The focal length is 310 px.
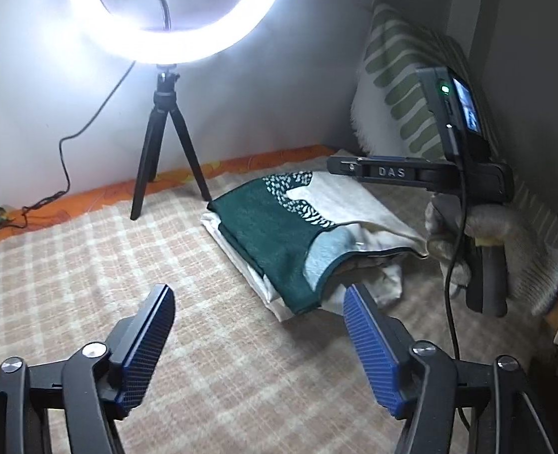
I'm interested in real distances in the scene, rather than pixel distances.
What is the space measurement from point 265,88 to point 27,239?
0.49 metres

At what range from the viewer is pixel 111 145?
1.312 feet

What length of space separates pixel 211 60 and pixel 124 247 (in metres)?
0.33

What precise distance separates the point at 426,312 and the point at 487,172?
0.23m

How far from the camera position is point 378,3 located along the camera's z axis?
0.57m

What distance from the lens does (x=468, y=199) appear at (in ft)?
0.66

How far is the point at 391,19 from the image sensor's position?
581 mm

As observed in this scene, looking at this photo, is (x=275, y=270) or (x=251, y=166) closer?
(x=275, y=270)

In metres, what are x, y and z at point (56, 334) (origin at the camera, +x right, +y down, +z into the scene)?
(-0.226, 0.116, 0.245)

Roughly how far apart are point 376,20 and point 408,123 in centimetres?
26.6

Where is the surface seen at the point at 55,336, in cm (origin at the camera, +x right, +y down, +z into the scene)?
(-22.7, 11.7, 24.3)

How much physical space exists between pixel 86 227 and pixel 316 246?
0.31m

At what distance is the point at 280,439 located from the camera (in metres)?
0.22

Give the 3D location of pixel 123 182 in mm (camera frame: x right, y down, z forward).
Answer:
(-253, -70, 455)

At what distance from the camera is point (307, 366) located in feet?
0.92

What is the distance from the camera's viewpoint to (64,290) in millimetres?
289

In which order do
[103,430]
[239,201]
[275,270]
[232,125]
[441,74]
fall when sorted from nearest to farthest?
[103,430]
[441,74]
[275,270]
[239,201]
[232,125]

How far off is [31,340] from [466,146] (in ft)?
1.42

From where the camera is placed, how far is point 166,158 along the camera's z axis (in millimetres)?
508

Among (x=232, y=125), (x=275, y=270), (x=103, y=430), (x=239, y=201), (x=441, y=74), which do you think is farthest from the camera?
(x=232, y=125)

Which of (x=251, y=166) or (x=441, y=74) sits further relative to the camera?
(x=251, y=166)

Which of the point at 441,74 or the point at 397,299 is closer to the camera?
the point at 441,74

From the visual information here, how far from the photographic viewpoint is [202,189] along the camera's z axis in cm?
45.8
